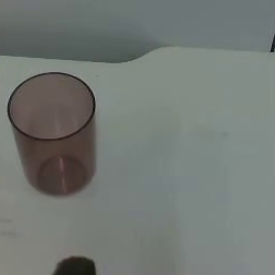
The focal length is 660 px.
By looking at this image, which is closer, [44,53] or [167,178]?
[167,178]

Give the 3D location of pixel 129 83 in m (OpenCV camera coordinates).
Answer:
(-0.008, -0.055, 0.674)

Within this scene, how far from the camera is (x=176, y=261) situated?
55.0 cm

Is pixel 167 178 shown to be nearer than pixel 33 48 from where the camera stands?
Yes

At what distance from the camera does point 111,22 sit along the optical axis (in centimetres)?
68.2

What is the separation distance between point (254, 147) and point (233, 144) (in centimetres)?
1.9

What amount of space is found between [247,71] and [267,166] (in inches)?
4.78

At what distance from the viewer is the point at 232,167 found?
0.610 m

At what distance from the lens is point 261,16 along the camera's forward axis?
0.663 m

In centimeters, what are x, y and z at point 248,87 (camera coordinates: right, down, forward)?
(11.2, -5.0, 67.4)

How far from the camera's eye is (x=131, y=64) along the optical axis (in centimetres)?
69.2

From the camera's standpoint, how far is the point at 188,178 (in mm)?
602

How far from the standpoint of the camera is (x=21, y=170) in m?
0.603

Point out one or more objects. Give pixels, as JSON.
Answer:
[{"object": "translucent purple cup", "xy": [51, 131]}]

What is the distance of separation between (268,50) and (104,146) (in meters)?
0.213

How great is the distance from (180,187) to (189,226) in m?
0.041

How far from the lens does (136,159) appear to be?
0.614 metres

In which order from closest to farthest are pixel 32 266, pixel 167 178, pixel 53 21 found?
pixel 32 266, pixel 167 178, pixel 53 21
